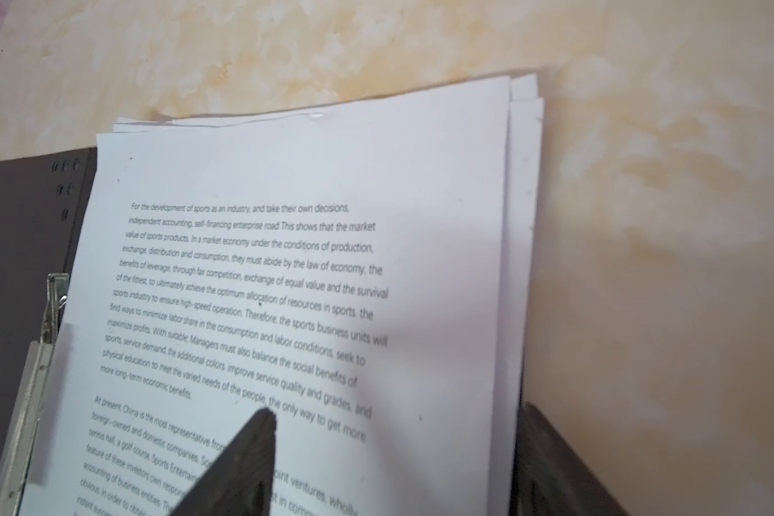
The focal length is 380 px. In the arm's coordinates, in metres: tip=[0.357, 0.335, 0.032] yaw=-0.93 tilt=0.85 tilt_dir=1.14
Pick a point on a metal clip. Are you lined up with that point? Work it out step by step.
Metal clip: at (13, 469)
Spot straight below the gripper: (415, 415)
Gap right in the image ≈ -0.182 m
Gap up in the image ≈ -0.033 m
Image right, in the arm's axes = (cos(yaw), sin(yaw)) = (cos(-0.93), sin(-0.93)) = (0.598, -0.802)
Image up, in the arm's axes = (-sin(yaw), cos(yaw)) = (0.802, 0.598)
Move = gap right × image right + gap up × image up = -0.182 × (0.598, -0.802) + (-0.033) × (0.802, 0.598) = (-0.135, 0.126) m
New position = tip + move = (0.357, 0.335) + (-0.135, 0.126) = (0.222, 0.461) m
Length of the move = √((-0.135)² + 0.126²) = 0.185 m
Lined up (within 0.02 m)? 0.185 ≥ 0.02, so no
